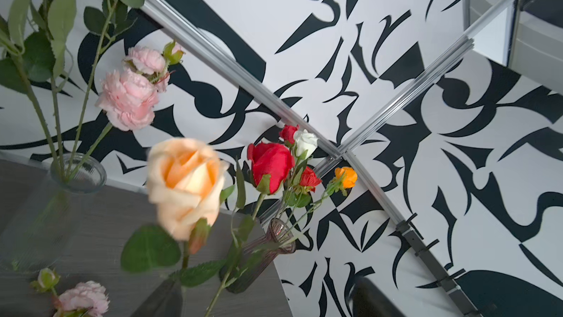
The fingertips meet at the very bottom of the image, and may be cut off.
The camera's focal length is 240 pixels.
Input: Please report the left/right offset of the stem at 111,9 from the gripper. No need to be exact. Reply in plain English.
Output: 20 centimeters to the left, roughly.
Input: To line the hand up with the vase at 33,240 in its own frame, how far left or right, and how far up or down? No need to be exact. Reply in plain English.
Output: It's 35 centimeters to the left and 18 centimeters down in the gripper's frame.
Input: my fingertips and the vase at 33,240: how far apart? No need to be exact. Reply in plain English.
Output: Looks like 44 centimeters.
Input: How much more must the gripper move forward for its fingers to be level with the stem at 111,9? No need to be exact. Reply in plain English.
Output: Around 31 centimeters to go.
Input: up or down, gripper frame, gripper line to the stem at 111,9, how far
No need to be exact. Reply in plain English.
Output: Move 11 centimeters up.
